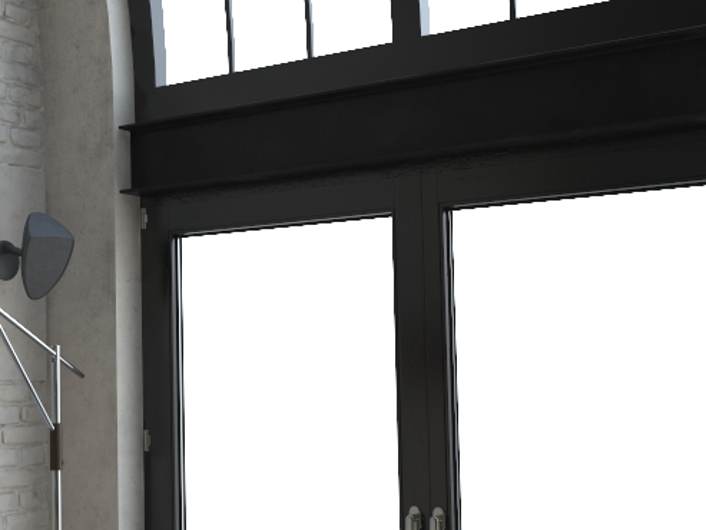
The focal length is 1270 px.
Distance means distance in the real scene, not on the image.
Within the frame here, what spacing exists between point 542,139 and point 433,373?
30.9 inches

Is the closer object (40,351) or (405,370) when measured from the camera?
(405,370)

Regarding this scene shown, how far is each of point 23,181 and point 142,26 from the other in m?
0.72

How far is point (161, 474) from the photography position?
4472 millimetres

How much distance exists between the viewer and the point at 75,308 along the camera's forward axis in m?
4.55

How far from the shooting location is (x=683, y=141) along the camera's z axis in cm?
365

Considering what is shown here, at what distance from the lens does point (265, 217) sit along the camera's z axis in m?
4.32

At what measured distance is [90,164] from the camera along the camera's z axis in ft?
15.0

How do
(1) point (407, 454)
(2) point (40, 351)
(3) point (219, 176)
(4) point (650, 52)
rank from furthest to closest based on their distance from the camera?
(2) point (40, 351), (3) point (219, 176), (1) point (407, 454), (4) point (650, 52)

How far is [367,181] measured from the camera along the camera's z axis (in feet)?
13.6

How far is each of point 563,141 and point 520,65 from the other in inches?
10.3

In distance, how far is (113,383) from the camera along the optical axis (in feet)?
14.6

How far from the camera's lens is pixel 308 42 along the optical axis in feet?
14.1

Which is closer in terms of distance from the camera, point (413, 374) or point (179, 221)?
point (413, 374)

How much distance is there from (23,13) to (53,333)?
1.19 metres

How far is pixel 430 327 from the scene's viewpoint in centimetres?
399

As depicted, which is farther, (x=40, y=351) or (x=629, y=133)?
(x=40, y=351)

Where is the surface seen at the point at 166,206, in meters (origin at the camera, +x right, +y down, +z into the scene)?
(-0.67, -0.21, 4.54)

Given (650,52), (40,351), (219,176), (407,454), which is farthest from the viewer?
(40,351)

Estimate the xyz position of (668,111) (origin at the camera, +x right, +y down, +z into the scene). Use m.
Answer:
(0.86, -0.42, 3.63)

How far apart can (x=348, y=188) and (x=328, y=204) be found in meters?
0.09

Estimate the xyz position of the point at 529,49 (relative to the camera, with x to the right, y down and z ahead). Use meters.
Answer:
(0.52, -0.64, 3.87)

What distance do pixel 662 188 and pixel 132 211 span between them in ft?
6.18
